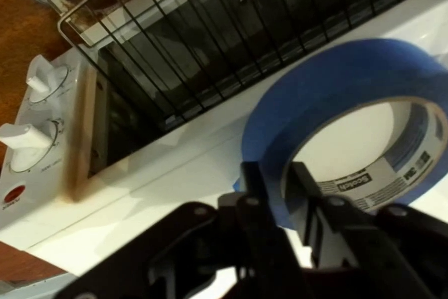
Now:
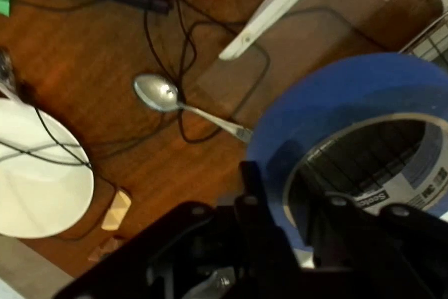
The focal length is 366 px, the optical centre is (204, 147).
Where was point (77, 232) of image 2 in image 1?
out of view
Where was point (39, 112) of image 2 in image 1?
out of view
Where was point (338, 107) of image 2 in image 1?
moved
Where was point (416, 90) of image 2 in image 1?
moved
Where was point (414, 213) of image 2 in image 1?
on the gripper
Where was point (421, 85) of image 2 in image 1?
moved
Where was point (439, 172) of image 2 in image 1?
moved
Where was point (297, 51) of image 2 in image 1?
out of view
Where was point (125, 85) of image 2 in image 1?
out of view
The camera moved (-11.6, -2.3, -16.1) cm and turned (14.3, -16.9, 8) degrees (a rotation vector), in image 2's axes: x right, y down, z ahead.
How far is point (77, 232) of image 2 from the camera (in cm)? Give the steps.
Same point in image 1: out of view, so can't triangulate
Estimated depth ≈ 58.8 cm
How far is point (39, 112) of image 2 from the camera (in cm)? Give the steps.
Same point in image 1: out of view, so can't triangulate
Estimated depth ≈ 47.2 cm
